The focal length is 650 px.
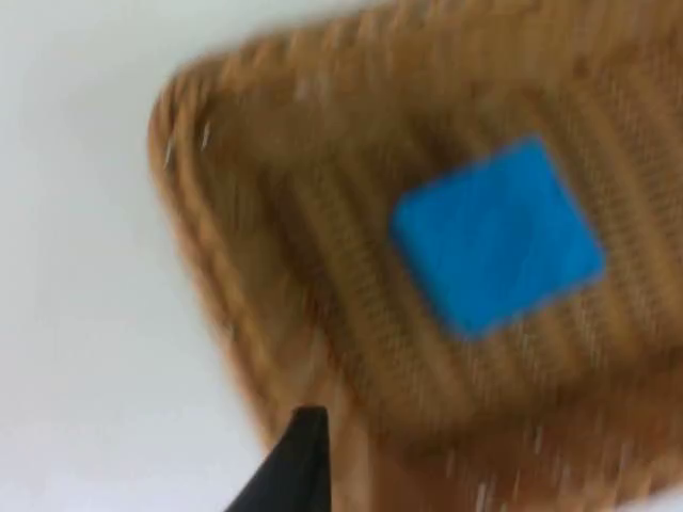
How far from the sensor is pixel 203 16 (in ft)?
0.875

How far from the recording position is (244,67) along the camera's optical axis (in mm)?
212

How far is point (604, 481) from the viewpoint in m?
0.201

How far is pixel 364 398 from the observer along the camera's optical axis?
0.255 metres

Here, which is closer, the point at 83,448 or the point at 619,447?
the point at 619,447

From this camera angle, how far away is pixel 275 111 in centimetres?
23.7

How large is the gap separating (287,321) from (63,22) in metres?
0.154

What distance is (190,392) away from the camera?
0.872 feet

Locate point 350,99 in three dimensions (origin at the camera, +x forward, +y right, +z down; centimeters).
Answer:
(24.6, 0.2, -6.3)

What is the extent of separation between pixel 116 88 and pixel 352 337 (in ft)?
0.451

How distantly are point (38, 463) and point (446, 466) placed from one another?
161 millimetres

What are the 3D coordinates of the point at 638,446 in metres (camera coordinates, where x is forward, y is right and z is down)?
(0.208, 0.092, 0.056)

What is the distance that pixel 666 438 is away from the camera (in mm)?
207

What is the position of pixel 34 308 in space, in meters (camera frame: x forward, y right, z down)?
(0.263, -0.124, 0.016)

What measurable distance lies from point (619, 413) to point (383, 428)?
8.3cm

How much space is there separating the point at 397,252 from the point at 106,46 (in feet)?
0.469

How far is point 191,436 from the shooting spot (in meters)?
0.266

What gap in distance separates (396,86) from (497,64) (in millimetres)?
40

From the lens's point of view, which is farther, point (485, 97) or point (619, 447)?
point (485, 97)

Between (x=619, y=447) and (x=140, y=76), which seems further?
(x=140, y=76)

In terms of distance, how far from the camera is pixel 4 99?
0.863 ft
